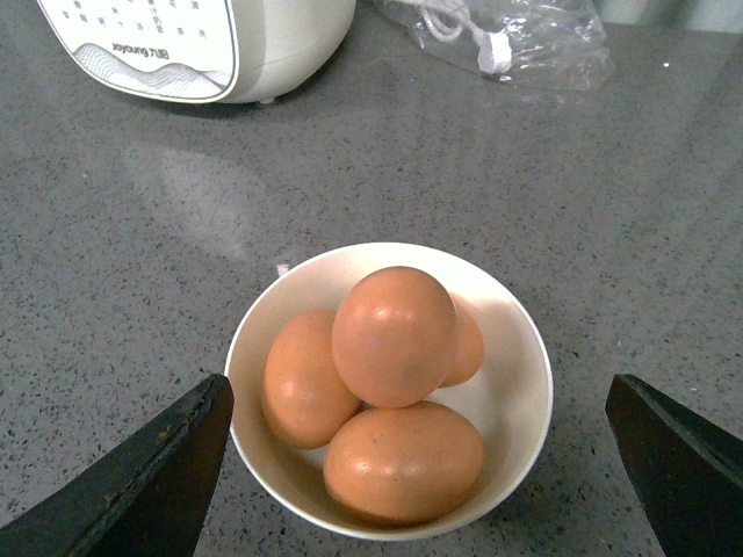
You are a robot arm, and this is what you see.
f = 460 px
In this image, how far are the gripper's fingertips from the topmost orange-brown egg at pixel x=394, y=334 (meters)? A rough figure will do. 0.04 m.
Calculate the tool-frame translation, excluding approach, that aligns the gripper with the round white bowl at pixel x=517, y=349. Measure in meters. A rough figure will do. Right: 0.05 m / down: 0.04 m.
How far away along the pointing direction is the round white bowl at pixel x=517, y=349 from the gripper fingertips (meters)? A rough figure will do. 0.07 m.
